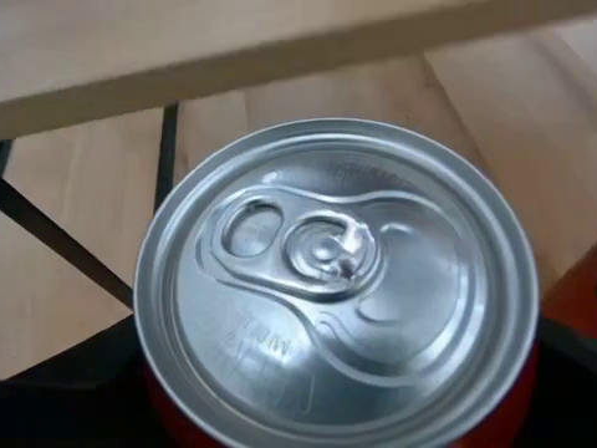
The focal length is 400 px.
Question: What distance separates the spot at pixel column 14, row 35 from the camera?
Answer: It's roughly 12.9 cm from the lens.

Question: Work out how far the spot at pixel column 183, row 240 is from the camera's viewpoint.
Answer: About 7.4 cm from the camera.

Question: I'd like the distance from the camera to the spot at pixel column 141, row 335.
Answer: I'd estimate 6.6 cm.

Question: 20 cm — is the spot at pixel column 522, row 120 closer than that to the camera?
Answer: No

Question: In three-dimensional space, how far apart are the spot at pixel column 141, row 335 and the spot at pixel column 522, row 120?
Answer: They're about 27.5 cm apart.

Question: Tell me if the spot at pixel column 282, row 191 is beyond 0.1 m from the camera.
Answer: No

